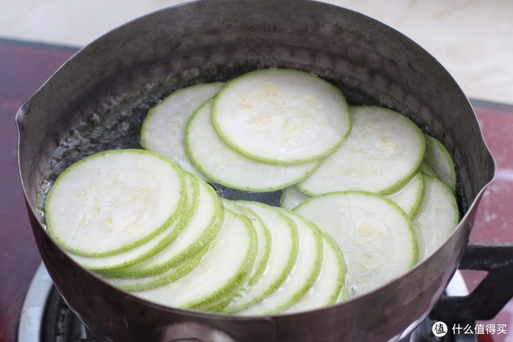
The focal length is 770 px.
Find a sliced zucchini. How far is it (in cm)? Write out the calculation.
Location: (114, 201)
Edges: (47, 224), (184, 178)
Apparent span = sqrt((184 - 47)^2 + (224 - 178)^2) = 145 px
True span ≈ 6.0 cm
Depth = focal length * true span / apparent span = 770 * 6.0 / 145 = 31.9 cm
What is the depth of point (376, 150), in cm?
35.5
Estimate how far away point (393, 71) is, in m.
0.365
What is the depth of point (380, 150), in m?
0.354
